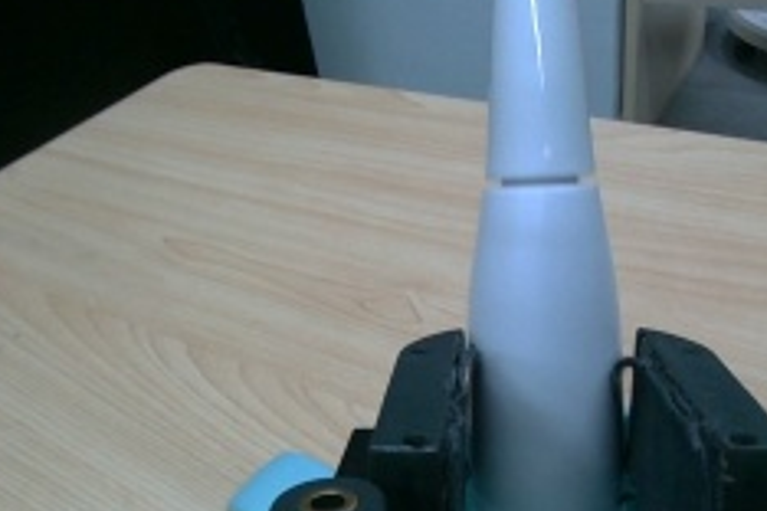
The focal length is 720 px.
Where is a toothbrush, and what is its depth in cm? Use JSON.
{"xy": [542, 247], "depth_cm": 9.3}
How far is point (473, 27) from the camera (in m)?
1.286
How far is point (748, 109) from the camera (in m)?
1.447
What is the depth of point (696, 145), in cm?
37.7
